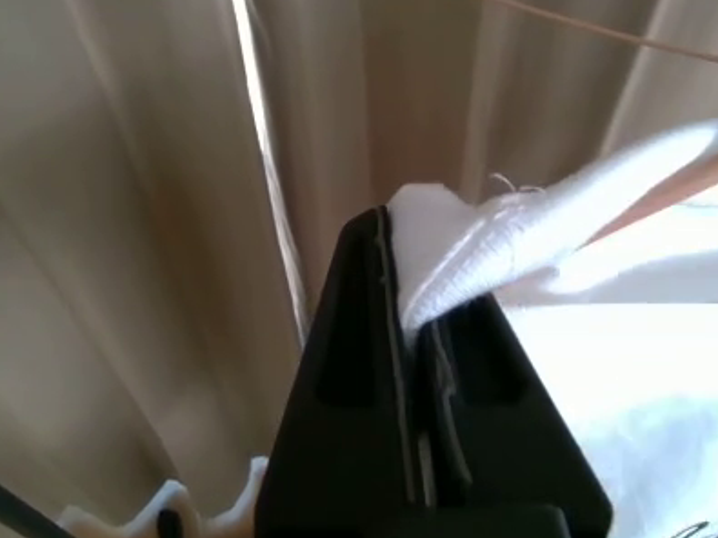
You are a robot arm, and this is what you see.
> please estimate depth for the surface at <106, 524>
103.3 cm.
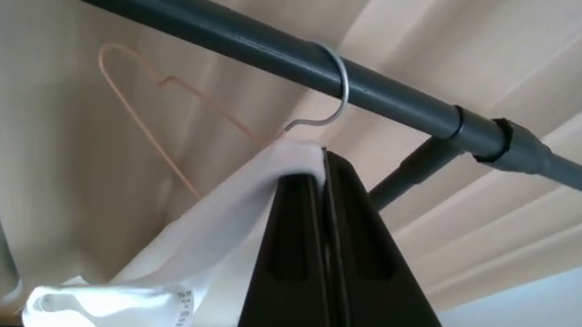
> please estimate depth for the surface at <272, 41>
18.7 cm.
